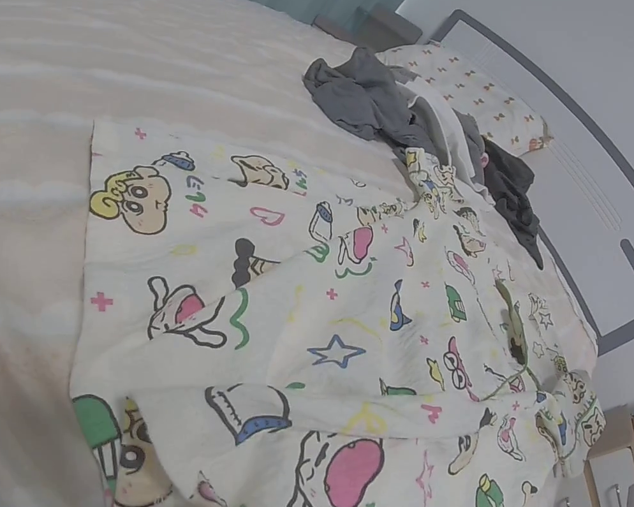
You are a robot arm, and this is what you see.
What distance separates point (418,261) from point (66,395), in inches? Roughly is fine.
roughly 12 in
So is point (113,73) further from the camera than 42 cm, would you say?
no
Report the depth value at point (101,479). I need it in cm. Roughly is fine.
That's 7 cm.
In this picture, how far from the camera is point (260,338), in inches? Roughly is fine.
The camera is 5 in from point (260,338).
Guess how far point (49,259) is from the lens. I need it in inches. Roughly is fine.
Its depth is about 4 in.
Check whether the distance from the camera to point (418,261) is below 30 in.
yes
